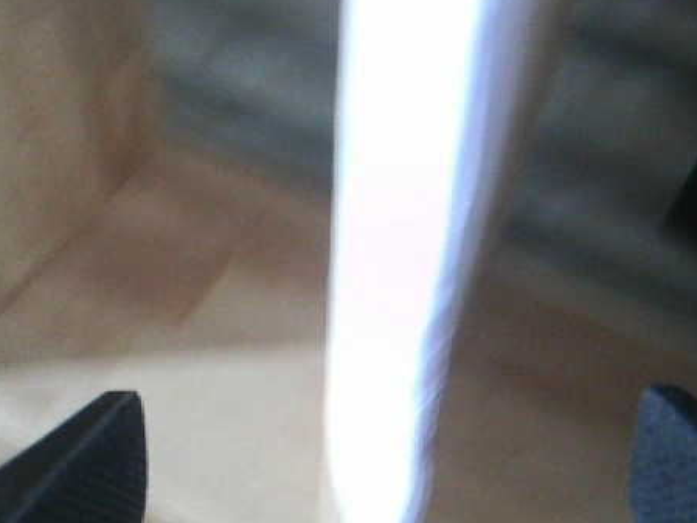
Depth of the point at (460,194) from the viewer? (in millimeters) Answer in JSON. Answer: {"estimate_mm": 174}
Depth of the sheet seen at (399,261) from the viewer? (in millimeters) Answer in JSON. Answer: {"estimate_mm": 202}
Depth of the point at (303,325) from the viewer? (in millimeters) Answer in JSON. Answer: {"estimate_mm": 613}
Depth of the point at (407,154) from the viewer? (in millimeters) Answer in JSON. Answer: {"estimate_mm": 169}
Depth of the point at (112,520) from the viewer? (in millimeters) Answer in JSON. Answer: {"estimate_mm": 106}
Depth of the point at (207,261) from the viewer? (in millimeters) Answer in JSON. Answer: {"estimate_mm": 648}
